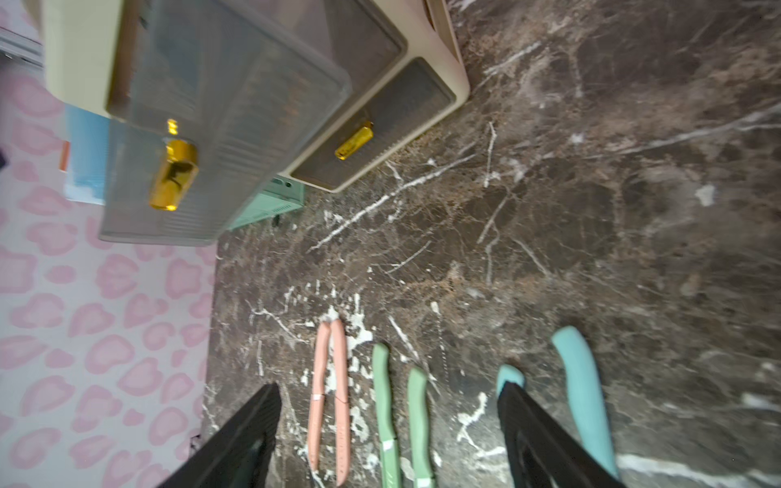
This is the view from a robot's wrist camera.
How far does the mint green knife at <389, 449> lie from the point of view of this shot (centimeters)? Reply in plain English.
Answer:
In this image, the depth of the mint green knife at <389, 449> is roughly 27.2 cm.
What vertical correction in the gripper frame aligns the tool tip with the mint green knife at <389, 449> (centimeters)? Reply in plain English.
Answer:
The TCP, moving up or down in the gripper's own frame to center on the mint green knife at <389, 449>, needs to go 20.4 cm down.
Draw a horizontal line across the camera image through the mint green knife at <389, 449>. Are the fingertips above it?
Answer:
Yes.
